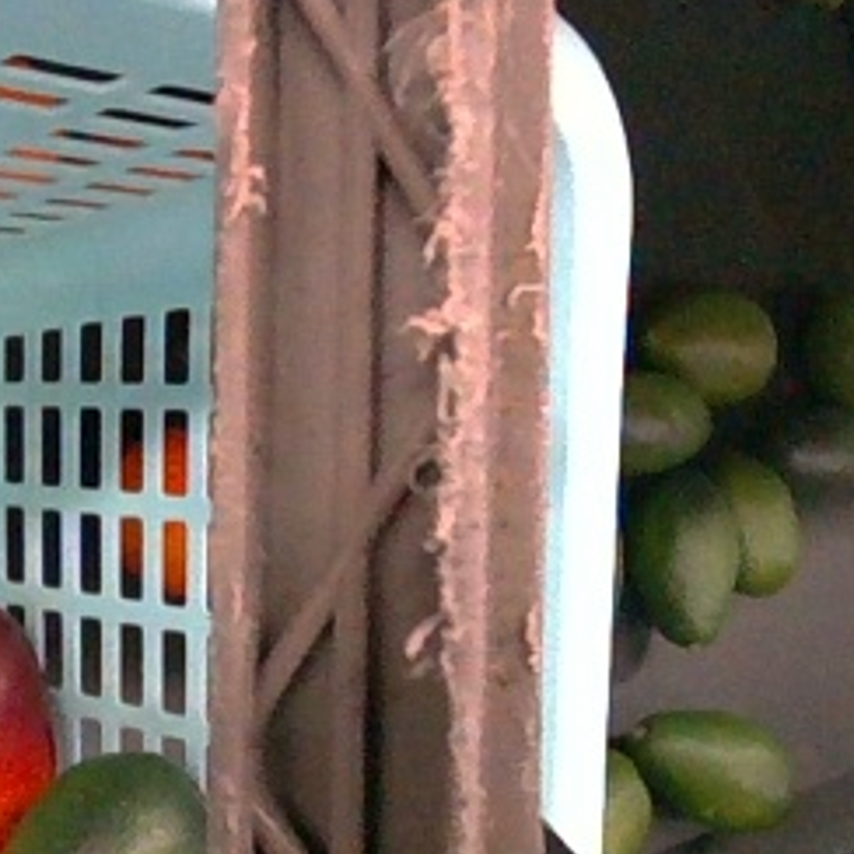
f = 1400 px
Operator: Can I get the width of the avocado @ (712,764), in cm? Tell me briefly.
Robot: A grasp on the avocado @ (712,764) requires a jaw opening of about 5.1 cm.
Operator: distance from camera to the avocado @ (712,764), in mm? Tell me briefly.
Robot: Looking through the camera, the avocado @ (712,764) is about 634 mm away.
